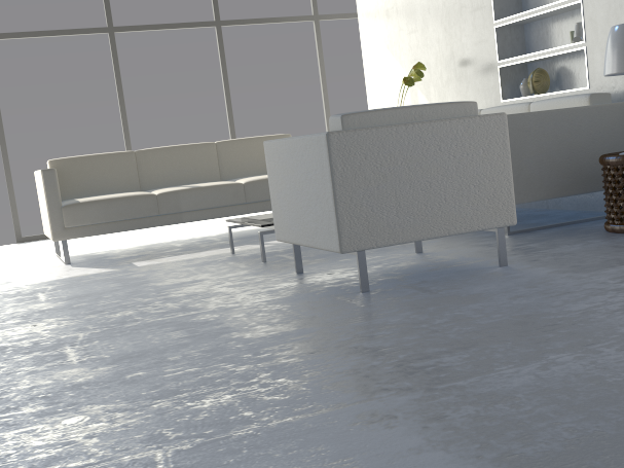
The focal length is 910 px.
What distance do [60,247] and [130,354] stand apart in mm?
4567

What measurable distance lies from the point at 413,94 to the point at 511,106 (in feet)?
5.90

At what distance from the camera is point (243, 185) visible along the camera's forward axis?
6.03 metres

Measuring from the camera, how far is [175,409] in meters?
2.08

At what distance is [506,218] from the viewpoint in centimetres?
350

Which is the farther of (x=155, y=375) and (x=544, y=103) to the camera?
(x=544, y=103)

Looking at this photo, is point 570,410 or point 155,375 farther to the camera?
point 155,375

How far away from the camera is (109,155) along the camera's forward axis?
6.33 metres

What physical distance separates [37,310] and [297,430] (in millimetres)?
2398

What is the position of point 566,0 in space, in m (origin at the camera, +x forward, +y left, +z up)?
(5.08, -1.43, 1.31)

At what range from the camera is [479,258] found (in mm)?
3816

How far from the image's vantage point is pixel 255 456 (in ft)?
5.54

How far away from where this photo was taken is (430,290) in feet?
10.5

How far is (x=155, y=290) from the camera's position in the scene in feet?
13.4

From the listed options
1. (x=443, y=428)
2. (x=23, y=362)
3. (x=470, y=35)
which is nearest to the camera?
(x=443, y=428)

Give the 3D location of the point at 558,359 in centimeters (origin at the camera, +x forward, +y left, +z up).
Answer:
(207, -57, -29)

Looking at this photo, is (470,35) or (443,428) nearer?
(443,428)

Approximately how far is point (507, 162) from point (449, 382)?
1.66 meters

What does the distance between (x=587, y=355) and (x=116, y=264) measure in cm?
372

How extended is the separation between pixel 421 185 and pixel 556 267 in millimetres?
589

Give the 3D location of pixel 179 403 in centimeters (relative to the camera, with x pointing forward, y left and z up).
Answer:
(213, 31, -39)

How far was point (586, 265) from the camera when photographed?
3.30 metres

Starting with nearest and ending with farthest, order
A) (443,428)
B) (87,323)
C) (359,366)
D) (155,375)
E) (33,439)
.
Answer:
(443,428) < (33,439) < (359,366) < (155,375) < (87,323)
